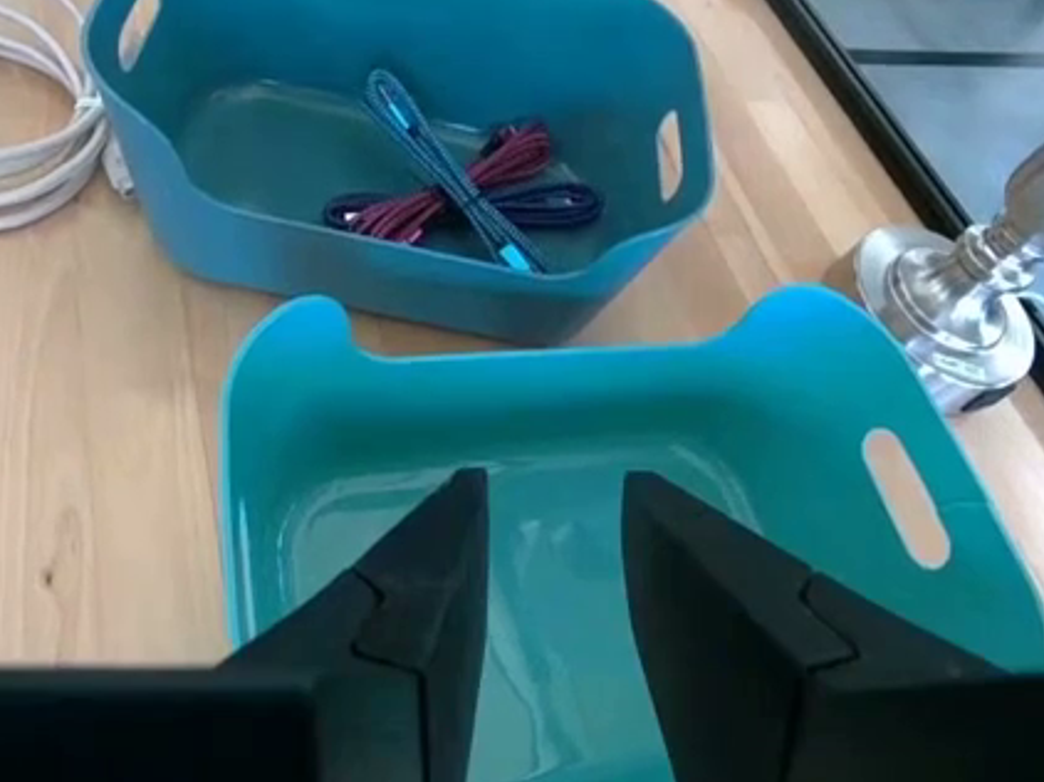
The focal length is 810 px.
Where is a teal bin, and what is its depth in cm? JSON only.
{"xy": [515, 38], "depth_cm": 46.0}
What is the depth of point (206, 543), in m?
0.334
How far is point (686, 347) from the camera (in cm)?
36.3
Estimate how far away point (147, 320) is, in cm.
38.3
